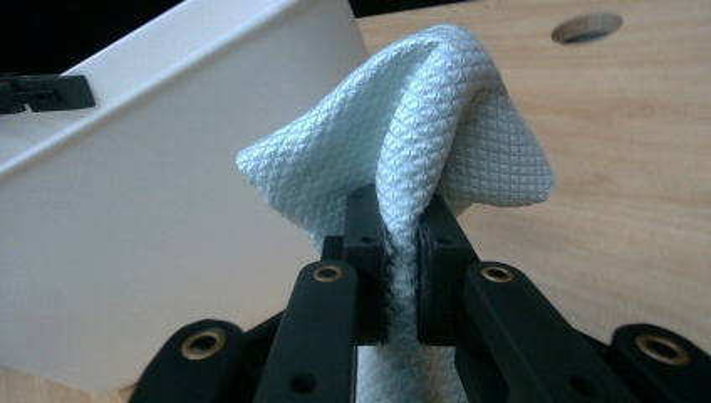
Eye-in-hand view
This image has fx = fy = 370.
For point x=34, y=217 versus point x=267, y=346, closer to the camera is point x=267, y=346.
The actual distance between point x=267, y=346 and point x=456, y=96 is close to 68mm.
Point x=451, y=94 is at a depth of 86mm.
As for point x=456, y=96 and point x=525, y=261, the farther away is point x=525, y=261.
